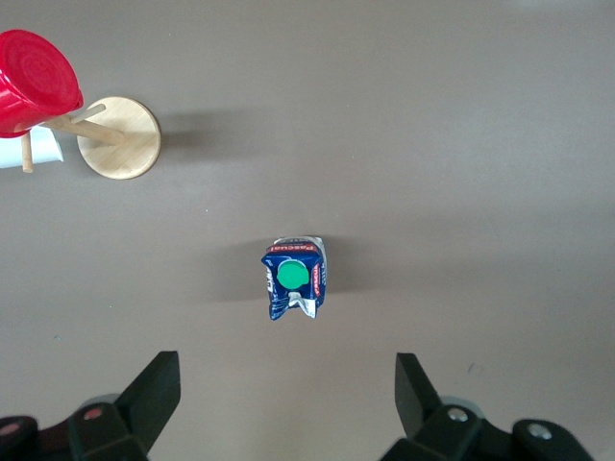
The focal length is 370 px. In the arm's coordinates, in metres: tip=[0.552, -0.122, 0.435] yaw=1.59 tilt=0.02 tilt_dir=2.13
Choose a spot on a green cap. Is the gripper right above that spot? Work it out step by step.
Green cap: pixel (293, 274)
Going straight down, the gripper lands at: (298, 273)
Offset right in the picture ≈ -0.005 m
Offset up in the picture ≈ -0.001 m
Picture right, in the arm's axes = (cos(yaw), sin(yaw)) = (cos(1.59), sin(1.59)) = (-0.019, 1.000)
Picture up, in the arm's axes = (-sin(yaw), cos(yaw)) = (-1.000, -0.019)
Move = offset right · picture right + offset up · picture up = -0.005 · (-0.019, 1.000) + (-0.001) · (-1.000, -0.019) = (0.001, -0.005) m
New position = tip + move = (0.552, -0.122) + (0.001, -0.005) = (0.553, -0.127) m
Length of the move = √(0.001² + (-0.005)²) = 0.005 m
Lined up (within 0.02 m)? 0.005 < 0.02, so yes
